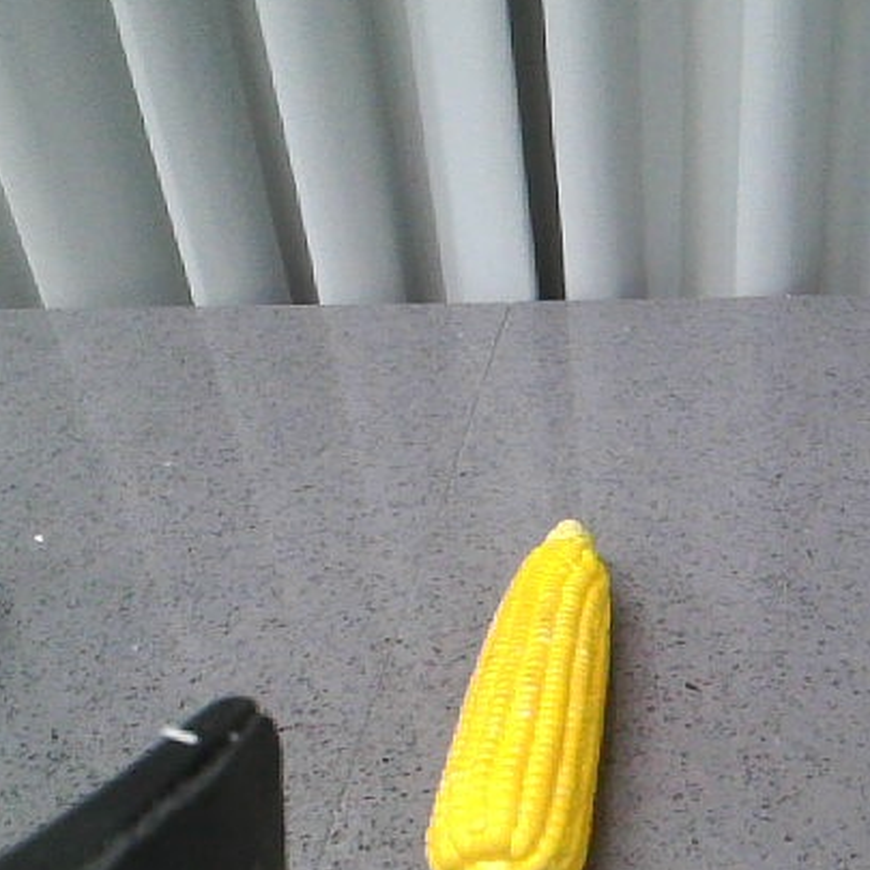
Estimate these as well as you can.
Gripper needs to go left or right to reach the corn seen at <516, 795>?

The answer is left.

